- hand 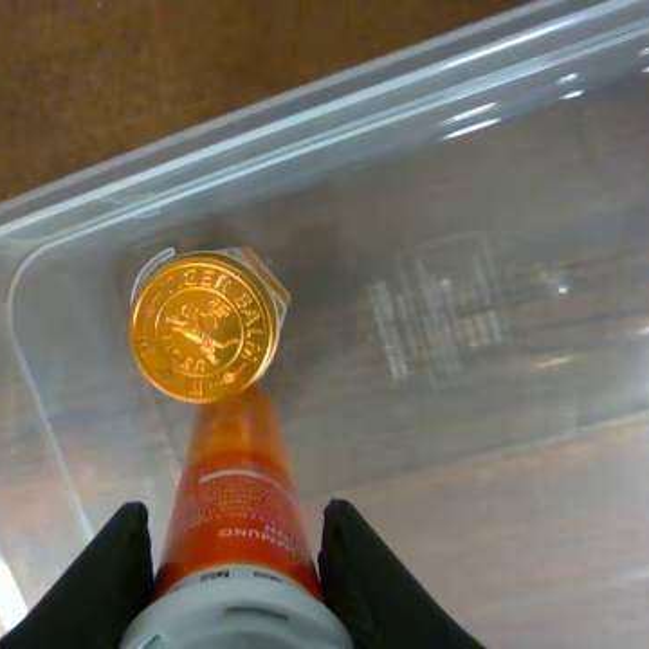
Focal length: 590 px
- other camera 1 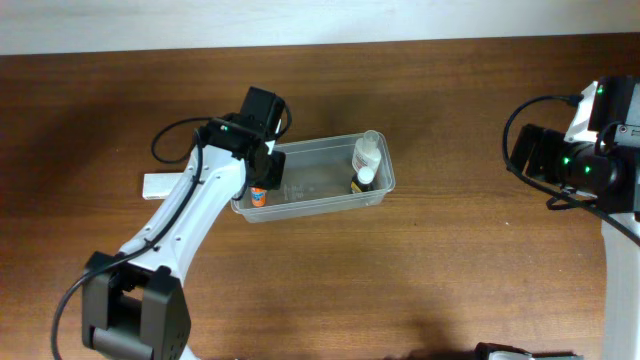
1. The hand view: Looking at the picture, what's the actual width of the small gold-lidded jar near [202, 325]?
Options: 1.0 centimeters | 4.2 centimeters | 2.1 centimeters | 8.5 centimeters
4.2 centimeters
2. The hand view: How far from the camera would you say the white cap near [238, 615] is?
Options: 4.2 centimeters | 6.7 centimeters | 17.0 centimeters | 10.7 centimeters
6.7 centimeters
